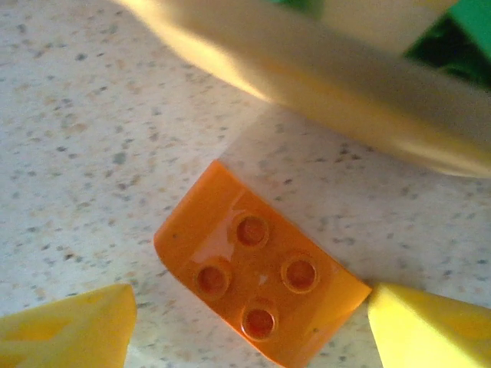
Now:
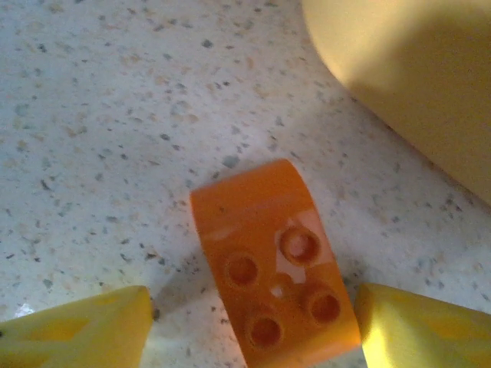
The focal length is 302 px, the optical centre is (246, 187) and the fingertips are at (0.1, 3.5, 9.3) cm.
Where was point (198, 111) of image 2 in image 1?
[84, 119]
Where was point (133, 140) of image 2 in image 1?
[36, 158]
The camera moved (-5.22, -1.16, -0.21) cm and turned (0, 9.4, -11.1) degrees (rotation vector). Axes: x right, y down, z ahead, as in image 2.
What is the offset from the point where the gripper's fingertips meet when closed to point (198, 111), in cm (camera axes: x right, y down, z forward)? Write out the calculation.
In image 1: (84, 119)
Lens distortion: small
With the camera's turn undone = (84, 119) rotated by (0, -9.4, 11.1) degrees = (33, 73)
Disparity in x = 33 - 198 = -165 px
Pixels from centre = 33 - 246 = -213 px
Depth = (focal length * move right - pixels from centre * move ahead) / disparity = (302 * (-5.22) - (-213) * (-0.21)) / (-165) = (-1576.44 - 44.73) / (-165) = -1621.17 / (-165) = 9.8 cm
Right of the camera = (x - centre x) * depth / focal length = (198 - 246) * 9.8 / 302 = -1.6 cm
Down from the camera = (y - centre y) * depth / focal length = (111 - 187) * 9.8 / 302 = -2.5 cm
Offset = (right, down, depth) - fingertips = (-1.6, -2.5, 9.8) - (0.1, 3.5, 9.3) = (-1.7, -6.0, 0.5) cm
Would closing now pinch that exact spot? no
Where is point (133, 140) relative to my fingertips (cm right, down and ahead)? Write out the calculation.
In image 1: (36, 158)
Lens distortion: small
With the camera's turn undone = (36, 158) rotated by (0, -9.4, 11.1) degrees = (-36, 103)
Disparity in x = -36 - 133 = -169 px
Pixels from centre = -36 - 246 = -282 px
Depth = (focal length * move right - pixels from centre * move ahead) / disparity = (302 * (-5.22) - (-282) * (-0.21)) / (-169) = (-1576.44 - 59.22) / (-169) = -1635.66 / (-169) = 9.7 cm
Right of the camera = (x - centre x) * depth / focal length = (133 - 246) * 9.7 / 302 = -3.6 cm
Down from the camera = (y - centre y) * depth / focal length = (140 - 187) * 9.7 / 302 = -1.5 cm
Offset = (right, down, depth) - fingertips = (-3.6, -1.5, 9.7) - (0.1, 3.5, 9.3) = (-3.7, -5.0, 0.4) cm
Would closing now pinch that exact spot? no
